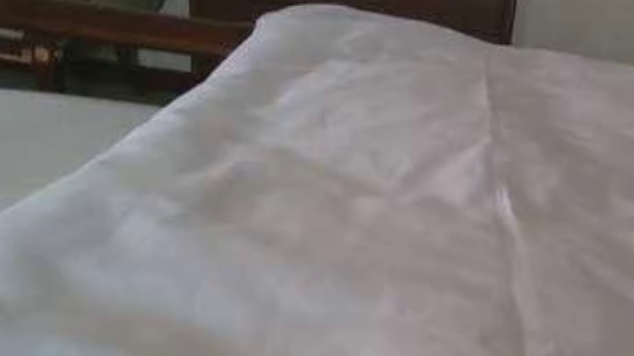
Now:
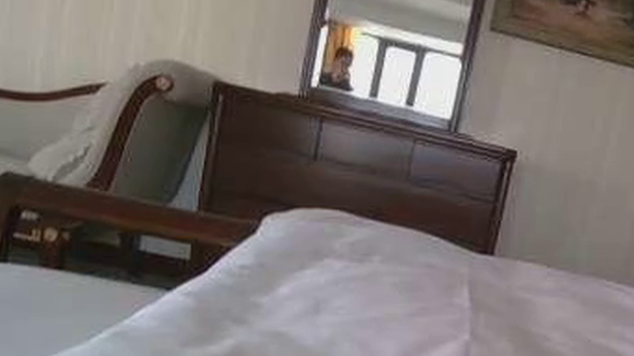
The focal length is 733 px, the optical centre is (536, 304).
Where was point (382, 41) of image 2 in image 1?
out of view
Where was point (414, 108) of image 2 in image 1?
out of view
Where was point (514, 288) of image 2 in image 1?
[536, 80]
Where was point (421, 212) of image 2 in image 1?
[429, 1]
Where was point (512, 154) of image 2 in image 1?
out of view
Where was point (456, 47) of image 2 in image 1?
out of view
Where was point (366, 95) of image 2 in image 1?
out of view
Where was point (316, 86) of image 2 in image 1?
out of view
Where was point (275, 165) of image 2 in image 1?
out of view
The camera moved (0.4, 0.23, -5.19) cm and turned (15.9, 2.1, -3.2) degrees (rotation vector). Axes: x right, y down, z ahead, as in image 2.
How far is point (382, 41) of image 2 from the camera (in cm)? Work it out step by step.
Match in image 1: out of view, so can't triangulate
Estimated depth ≈ 316.2 cm
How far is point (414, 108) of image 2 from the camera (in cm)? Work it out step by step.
Match in image 1: out of view, so can't triangulate
Estimated depth ≈ 323.7 cm
